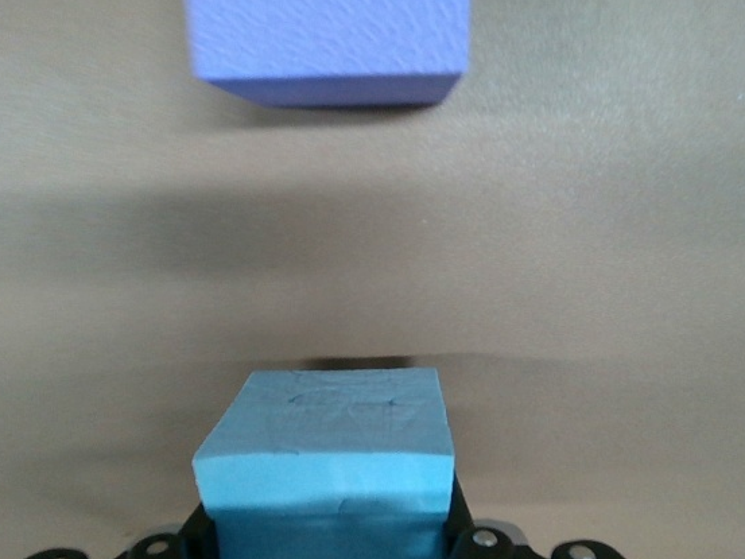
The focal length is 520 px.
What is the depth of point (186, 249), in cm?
17.9
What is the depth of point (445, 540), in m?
0.13
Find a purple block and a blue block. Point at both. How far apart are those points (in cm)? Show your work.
Purple block: pixel (325, 39), depth ≈ 10.5 cm
Blue block: pixel (325, 443), depth ≈ 12.3 cm
Difference across the image ≈ 8.6 cm
Depth difference = 12.3 - 10.5 = 1.8 cm
Total distance = √(difference across the image² + depth difference²) = √(8.6² + 1.8²) = 8.8 cm
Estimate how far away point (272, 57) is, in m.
0.11
